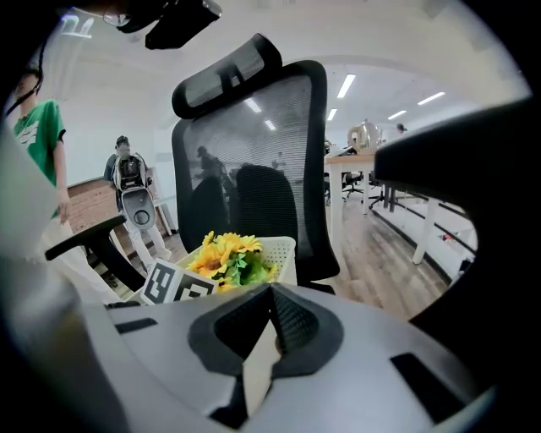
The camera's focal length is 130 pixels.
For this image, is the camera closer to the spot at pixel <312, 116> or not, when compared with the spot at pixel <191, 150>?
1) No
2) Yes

2)

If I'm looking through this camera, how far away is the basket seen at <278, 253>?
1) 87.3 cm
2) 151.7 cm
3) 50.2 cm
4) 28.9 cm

4)

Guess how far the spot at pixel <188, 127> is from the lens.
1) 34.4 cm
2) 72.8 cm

1)

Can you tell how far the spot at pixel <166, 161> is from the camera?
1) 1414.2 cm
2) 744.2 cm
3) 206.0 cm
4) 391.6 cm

3)

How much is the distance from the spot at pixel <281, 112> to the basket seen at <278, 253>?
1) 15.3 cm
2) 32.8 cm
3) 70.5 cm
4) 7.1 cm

2)

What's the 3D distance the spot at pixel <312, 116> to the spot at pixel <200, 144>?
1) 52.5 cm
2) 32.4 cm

2)

